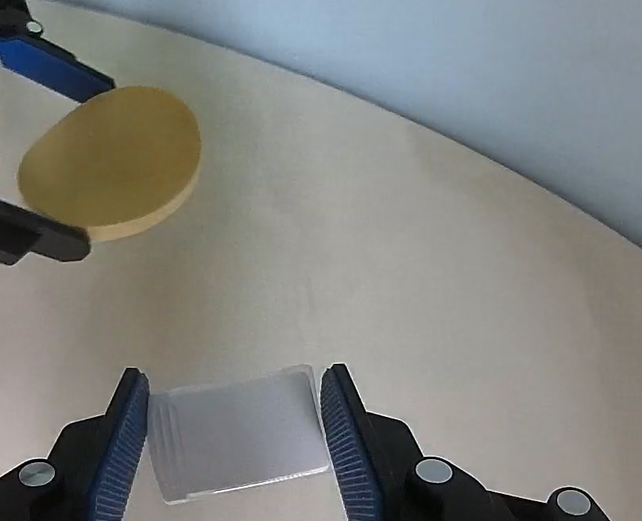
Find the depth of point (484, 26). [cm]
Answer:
23.7
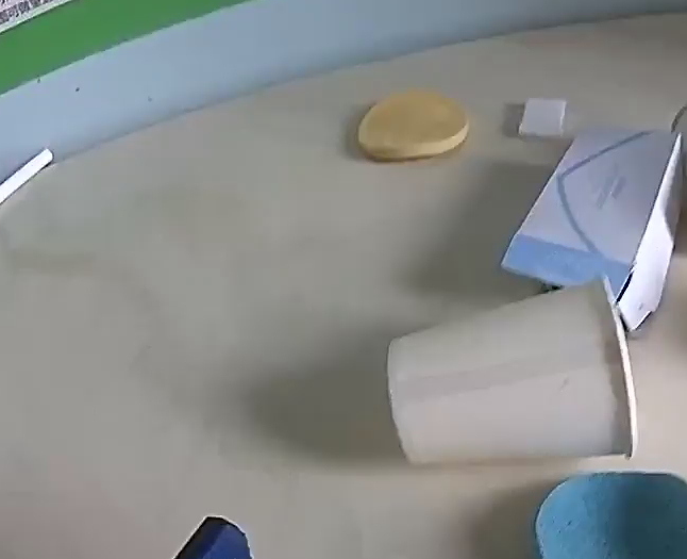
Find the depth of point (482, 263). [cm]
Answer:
33.9
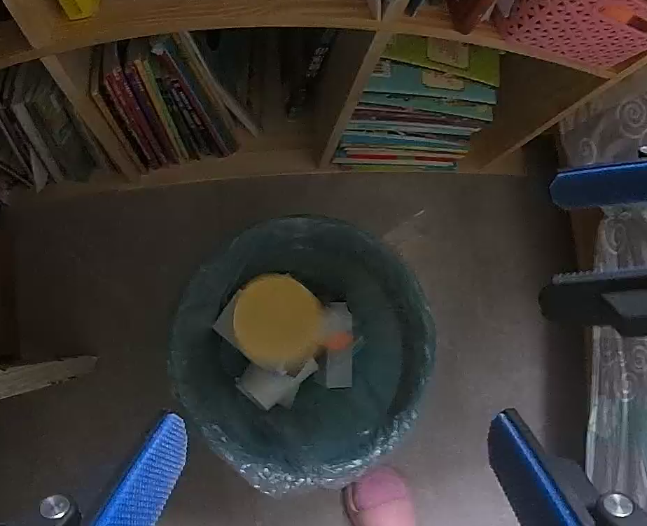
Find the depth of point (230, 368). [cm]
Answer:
55.2
